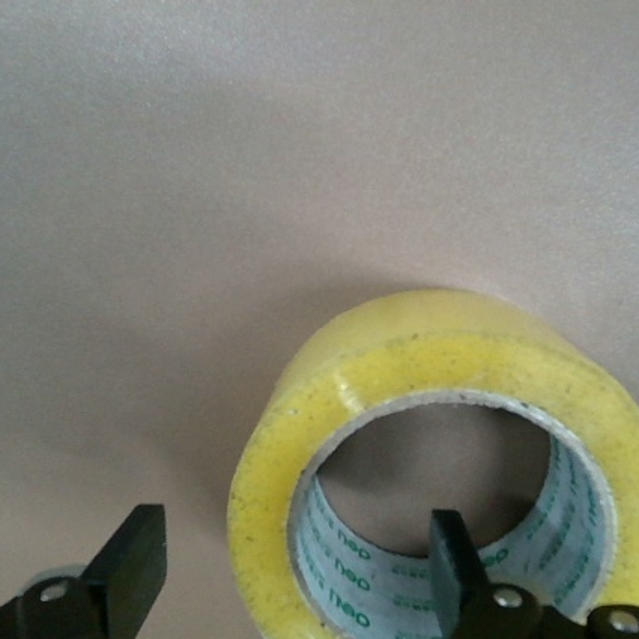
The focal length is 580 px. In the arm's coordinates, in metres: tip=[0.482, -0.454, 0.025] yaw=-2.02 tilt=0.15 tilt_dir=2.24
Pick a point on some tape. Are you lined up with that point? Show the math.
Tape: at (337, 603)
Where the gripper would land: (297, 551)
Offset right in the picture ≈ 0.011 m
Offset up in the picture ≈ -0.014 m
Picture right, in the arm's axes = (cos(yaw), sin(yaw)) = (cos(-2.02), sin(-2.02)) = (-0.434, -0.901)
Picture up, in the arm's axes = (-sin(yaw), cos(yaw)) = (0.901, -0.434)
Move = offset right × picture right + offset up × picture up = 0.011 × (-0.434, -0.901) + (-0.014) × (0.901, -0.434) = (-0.017, -0.004) m
Goal = tip + move = (0.482, -0.454) + (-0.017, -0.004) = (0.465, -0.458) m
Distance to move = √((-0.017)² + (-0.004)²) = 0.017 m
Lined up (within 0.02 m)? 0.017 < 0.02, so yes
